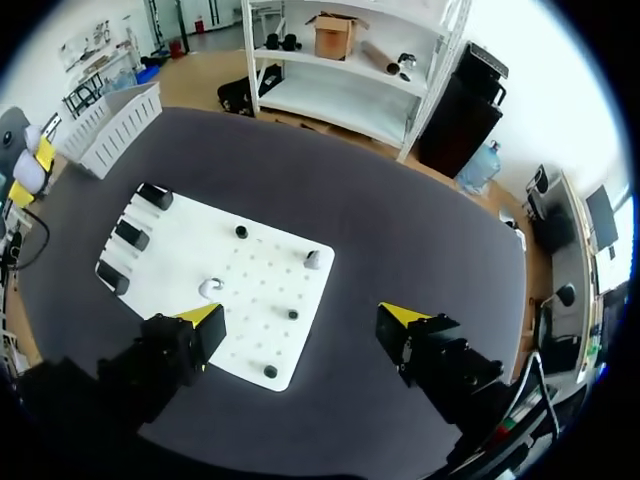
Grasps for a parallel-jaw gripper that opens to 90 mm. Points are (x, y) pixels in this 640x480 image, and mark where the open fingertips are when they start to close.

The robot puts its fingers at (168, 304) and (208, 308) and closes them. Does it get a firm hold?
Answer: No

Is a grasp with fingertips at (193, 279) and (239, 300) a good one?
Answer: Yes

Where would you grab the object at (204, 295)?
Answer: [[197, 291], [232, 296]]

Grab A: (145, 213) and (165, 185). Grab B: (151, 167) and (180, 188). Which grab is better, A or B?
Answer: A

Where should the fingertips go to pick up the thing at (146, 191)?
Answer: [[149, 213], [166, 187]]

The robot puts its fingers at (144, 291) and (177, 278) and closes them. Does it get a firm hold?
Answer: No

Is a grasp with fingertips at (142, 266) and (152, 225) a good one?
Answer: Yes

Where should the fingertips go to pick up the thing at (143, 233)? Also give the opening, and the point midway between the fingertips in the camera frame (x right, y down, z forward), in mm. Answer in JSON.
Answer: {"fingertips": [[144, 268], [152, 223]], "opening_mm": 58, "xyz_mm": [-189, 14, 199]}

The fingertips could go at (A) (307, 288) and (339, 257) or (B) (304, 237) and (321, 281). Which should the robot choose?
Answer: B

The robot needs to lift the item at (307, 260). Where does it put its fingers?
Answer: [[296, 255], [329, 266]]

